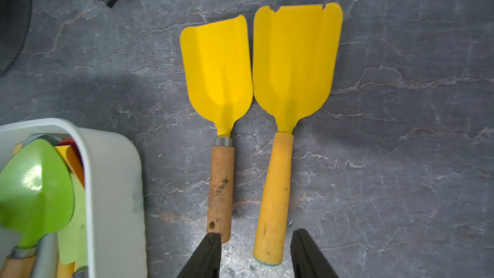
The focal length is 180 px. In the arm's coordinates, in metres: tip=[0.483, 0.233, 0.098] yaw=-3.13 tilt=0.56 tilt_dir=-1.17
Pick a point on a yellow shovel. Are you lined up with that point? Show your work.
Yellow shovel: pixel (293, 61)
Going straight down, the gripper lands at: (274, 213)
Gap right in the image: about 0.016 m
Gap up in the image: about 0.119 m
Image right, in the arm's axes = (cos(yaw), sin(yaw)) = (cos(-3.13), sin(-3.13)) = (-1.000, -0.012)
Image up, in the arm's axes = (-sin(yaw), cos(yaw)) = (0.012, -1.000)
Move = gap right * image right + gap up * image up = 0.016 * (-1.000, -0.012) + 0.119 * (0.012, -1.000) = (-0.015, -0.119) m
Target = tip + move = (0.483, 0.233) + (-0.015, -0.119) = (0.468, 0.114) m
Length of the move = sqrt((-0.015)^2 + (-0.119)^2) = 0.120 m
Lined up (within 0.02 m)? 0.120 >= 0.02, so no
